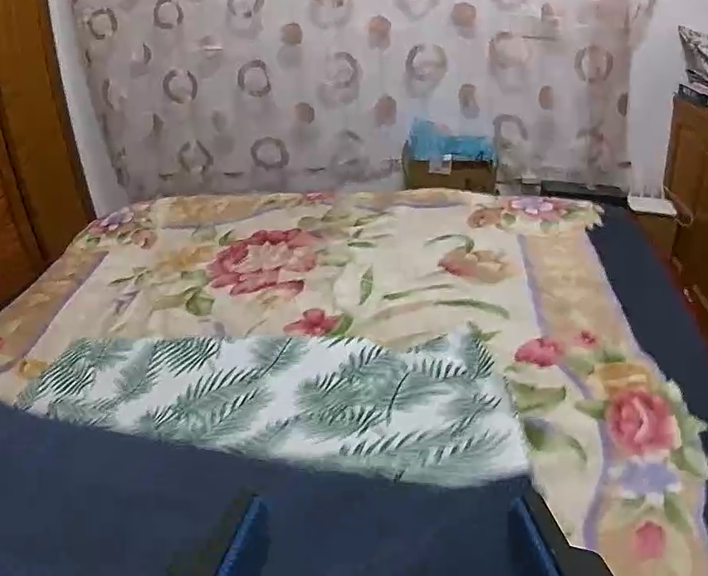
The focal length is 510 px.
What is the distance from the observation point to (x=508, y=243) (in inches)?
41.52

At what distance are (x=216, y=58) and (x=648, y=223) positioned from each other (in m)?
1.73

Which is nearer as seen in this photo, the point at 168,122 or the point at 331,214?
the point at 331,214

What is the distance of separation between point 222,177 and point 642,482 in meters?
1.92

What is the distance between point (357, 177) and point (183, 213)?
0.84 meters

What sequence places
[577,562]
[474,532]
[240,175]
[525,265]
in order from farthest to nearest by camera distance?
[240,175] → [525,265] → [474,532] → [577,562]

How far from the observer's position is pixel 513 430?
28.1cm

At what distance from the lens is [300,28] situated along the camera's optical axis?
1.74m

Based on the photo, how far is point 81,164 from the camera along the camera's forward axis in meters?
1.92

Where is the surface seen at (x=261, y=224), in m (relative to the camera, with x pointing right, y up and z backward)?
(-0.226, 0.159, -1.241)

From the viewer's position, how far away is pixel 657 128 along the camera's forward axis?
1.70 metres

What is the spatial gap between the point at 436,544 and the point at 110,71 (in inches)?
87.80

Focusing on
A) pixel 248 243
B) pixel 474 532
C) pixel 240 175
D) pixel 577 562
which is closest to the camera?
pixel 577 562

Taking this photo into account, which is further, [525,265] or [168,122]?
[168,122]

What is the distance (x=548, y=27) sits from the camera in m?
1.59

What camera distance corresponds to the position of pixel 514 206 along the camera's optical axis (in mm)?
1215

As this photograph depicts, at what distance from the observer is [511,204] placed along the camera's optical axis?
1226 millimetres

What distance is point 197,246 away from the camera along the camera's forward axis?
117.4 cm

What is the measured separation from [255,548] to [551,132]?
1957mm

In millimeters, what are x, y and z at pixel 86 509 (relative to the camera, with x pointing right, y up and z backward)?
(-156, -119, -246)

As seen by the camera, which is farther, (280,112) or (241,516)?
(280,112)

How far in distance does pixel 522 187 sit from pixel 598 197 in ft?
0.92

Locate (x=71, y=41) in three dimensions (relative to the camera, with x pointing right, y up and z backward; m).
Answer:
(-1.197, 1.090, -1.777)
